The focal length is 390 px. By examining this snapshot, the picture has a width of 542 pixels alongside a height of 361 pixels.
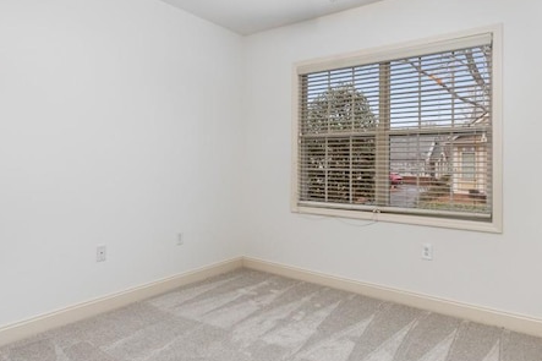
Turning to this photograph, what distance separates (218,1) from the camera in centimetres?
336

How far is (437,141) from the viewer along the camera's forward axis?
10.5 ft

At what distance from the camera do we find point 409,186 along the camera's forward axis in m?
3.34

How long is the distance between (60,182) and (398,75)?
9.19ft

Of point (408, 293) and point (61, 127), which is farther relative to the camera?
point (408, 293)

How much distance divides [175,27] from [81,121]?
1282 mm

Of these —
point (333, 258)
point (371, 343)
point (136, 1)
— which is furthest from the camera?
point (333, 258)

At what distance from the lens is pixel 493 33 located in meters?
2.83

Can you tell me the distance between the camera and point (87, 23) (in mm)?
2845

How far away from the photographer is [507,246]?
2884mm

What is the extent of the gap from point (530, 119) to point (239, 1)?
2.44 meters

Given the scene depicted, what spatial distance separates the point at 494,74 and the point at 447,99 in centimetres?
38

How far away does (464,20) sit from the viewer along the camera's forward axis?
2.96 meters

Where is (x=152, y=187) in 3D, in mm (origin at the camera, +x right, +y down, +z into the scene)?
(-1032, 59, 3408)

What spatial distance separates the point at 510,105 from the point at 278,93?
2.09m

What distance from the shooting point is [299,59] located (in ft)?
12.7

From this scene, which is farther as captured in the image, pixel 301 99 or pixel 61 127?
pixel 301 99

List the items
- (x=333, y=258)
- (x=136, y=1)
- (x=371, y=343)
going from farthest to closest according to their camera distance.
1. (x=333, y=258)
2. (x=136, y=1)
3. (x=371, y=343)

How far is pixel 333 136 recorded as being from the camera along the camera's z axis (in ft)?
12.4

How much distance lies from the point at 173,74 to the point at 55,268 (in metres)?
1.86

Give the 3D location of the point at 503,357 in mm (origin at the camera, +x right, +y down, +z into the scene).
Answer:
(1379, 1047, 2467)

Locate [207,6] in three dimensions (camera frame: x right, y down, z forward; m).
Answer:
(-0.58, -1.59, 3.47)
